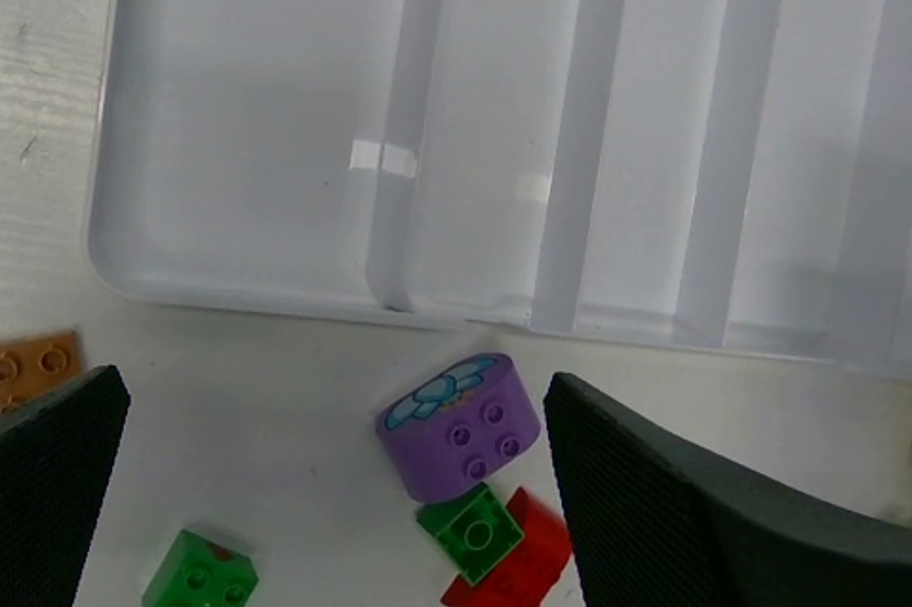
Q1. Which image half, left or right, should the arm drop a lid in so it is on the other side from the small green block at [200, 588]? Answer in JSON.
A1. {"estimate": "right"}

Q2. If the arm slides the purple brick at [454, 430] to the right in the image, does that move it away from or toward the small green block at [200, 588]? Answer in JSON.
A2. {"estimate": "away from"}

